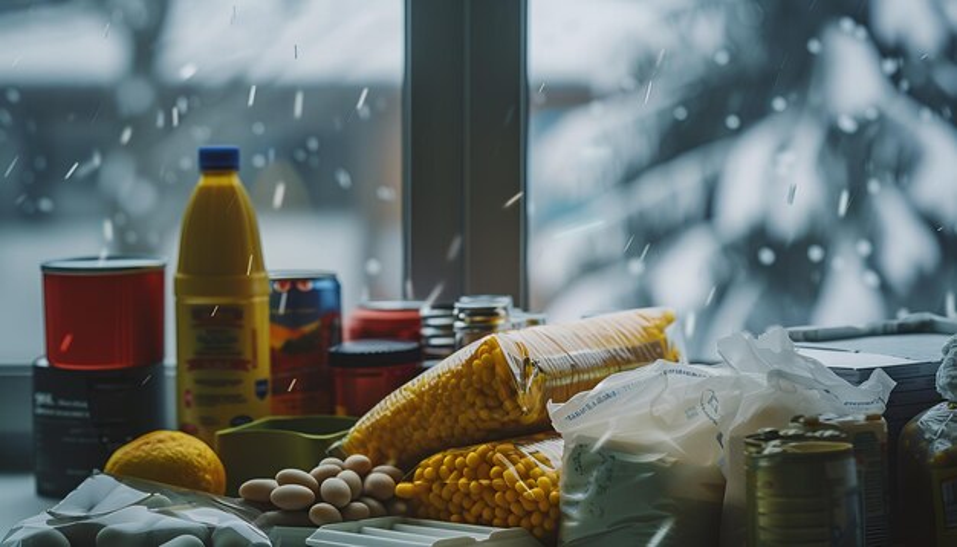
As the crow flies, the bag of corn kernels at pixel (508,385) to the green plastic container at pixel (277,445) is 0.2 m.
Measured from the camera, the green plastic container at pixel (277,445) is 1.5 m away.
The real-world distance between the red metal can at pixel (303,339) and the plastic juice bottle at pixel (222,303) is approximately 0.1 m.
